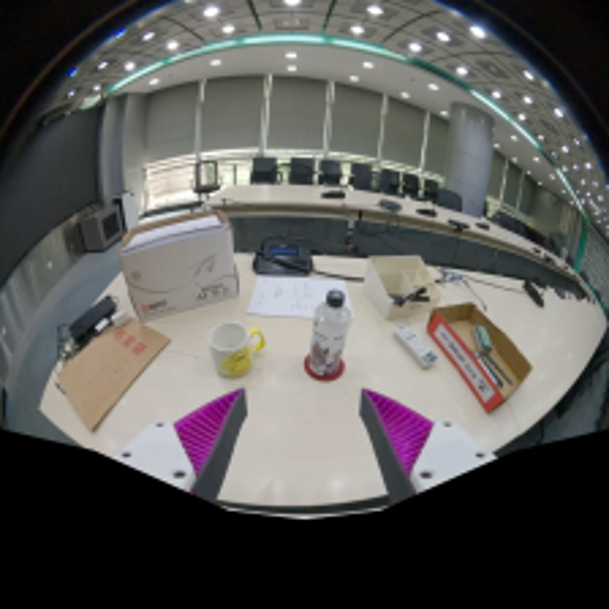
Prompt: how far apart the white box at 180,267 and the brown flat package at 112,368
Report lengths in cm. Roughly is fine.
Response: Around 32 centimeters, point to point.

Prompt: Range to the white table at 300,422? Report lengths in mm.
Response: Roughly 399 millimeters.

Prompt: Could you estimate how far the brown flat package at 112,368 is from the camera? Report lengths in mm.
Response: Around 415 millimeters.

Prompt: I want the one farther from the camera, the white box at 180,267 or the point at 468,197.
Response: Farther: the point at 468,197

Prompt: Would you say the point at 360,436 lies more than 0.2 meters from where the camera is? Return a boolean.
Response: true

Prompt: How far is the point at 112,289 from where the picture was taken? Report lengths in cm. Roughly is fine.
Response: Depth: 68 centimeters.

